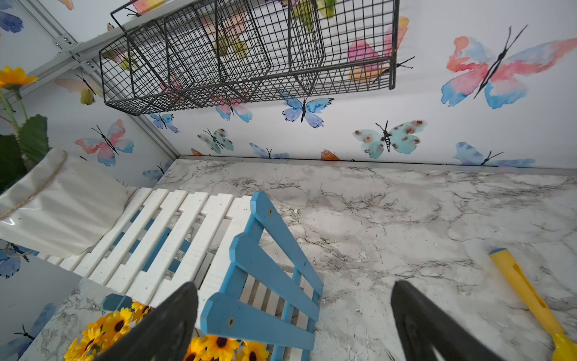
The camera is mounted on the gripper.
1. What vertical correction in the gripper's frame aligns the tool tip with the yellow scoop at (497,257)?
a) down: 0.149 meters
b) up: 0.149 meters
a
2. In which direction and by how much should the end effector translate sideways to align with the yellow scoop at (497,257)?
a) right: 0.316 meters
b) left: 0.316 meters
a
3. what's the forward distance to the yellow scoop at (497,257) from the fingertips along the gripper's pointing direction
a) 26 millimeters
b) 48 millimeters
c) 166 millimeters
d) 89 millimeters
c
